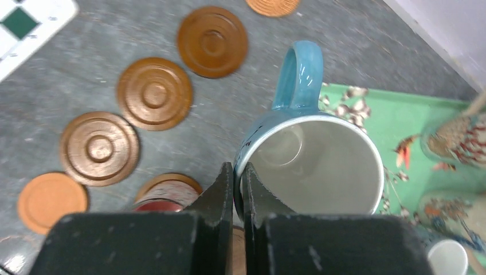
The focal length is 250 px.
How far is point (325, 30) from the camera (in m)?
0.414
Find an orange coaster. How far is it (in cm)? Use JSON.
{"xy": [53, 197], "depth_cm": 35.1}
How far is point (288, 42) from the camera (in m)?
0.405
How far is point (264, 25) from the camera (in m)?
0.399
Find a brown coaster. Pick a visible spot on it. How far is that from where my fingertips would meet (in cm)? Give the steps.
Where the fingertips would meet: pixel (239, 166), depth ≈ 14.9 cm
Brown coaster: pixel (211, 36), depth ≈ 38.1 cm
Ahead = object depth - fingertip depth = 38.1 - 14.9 = 23.2 cm
Right of the fingertips ≈ -4.5 cm
Down from the fingertips ≈ -17.4 cm
Total distance = √(ahead² + right² + down²) = √(23.2² + (-4.5)² + (-17.4)²) = 29.3 cm
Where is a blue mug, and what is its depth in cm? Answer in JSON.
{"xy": [313, 156], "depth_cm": 18.8}
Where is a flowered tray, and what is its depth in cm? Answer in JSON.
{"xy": [392, 114], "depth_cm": 42.8}
